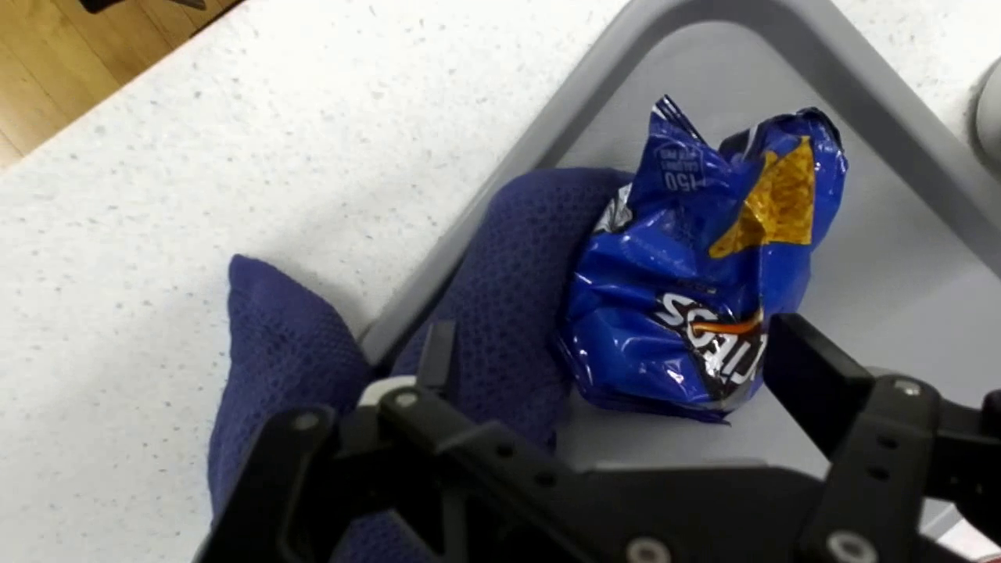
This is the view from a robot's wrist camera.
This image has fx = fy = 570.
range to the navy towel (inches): 8.1
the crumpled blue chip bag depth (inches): 8.0
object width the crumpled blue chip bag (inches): 3.3
